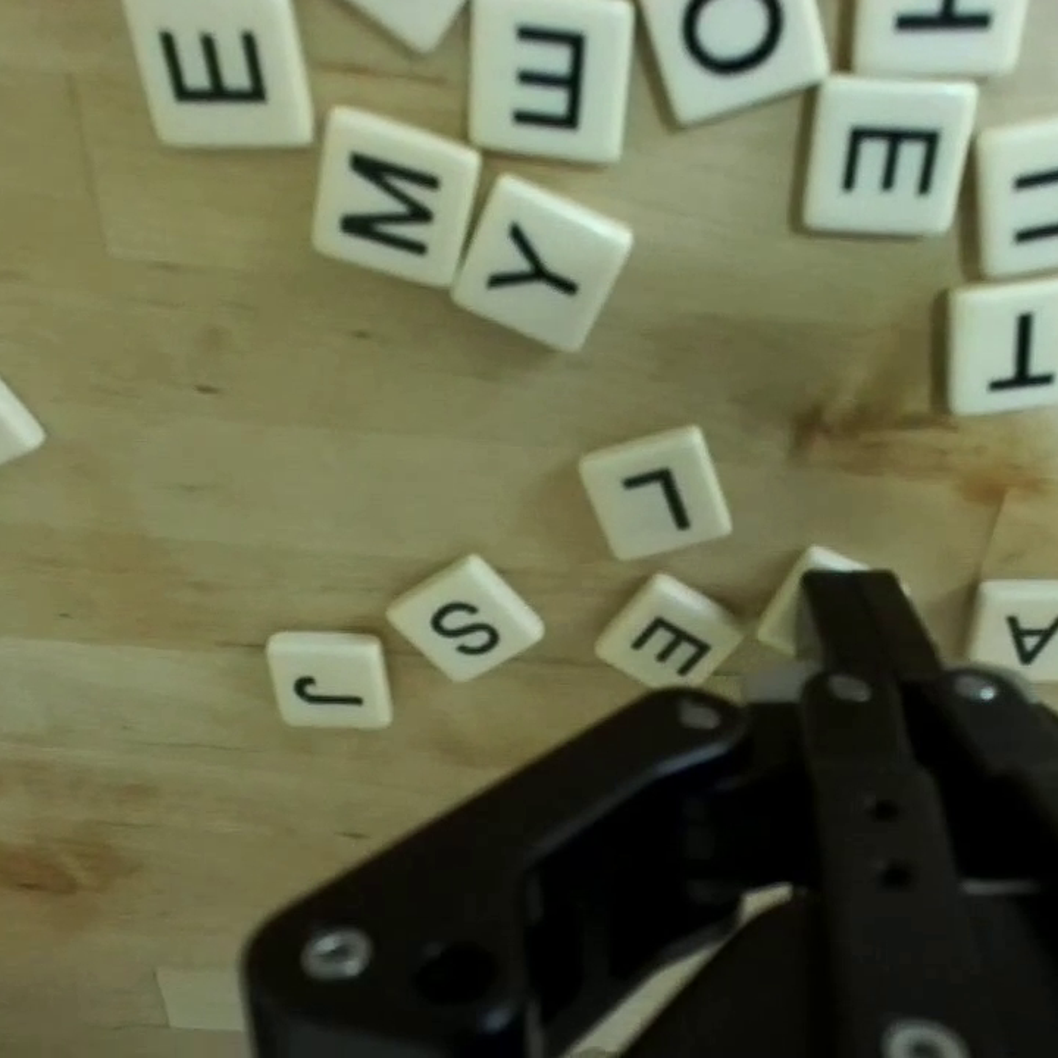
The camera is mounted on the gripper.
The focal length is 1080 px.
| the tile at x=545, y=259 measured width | 0.019 m |
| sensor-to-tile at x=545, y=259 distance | 0.140 m |
